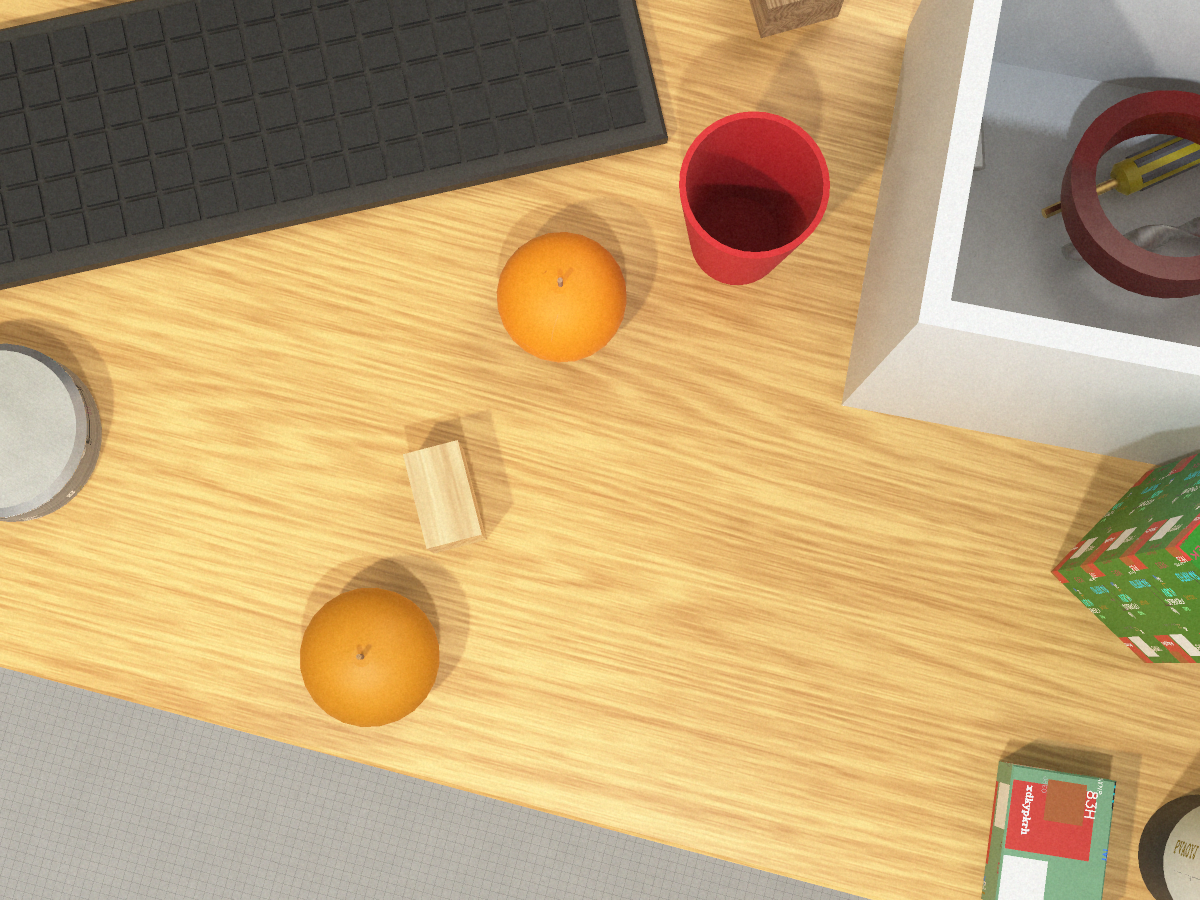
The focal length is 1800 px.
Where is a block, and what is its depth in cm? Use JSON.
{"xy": [444, 497], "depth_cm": 86.2}
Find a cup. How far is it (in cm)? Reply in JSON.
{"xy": [751, 194], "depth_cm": 90.6}
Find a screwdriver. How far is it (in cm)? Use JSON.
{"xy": [1146, 168], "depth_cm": 89.8}
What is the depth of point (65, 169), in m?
0.90
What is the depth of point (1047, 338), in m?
0.69
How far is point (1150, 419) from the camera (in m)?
0.79
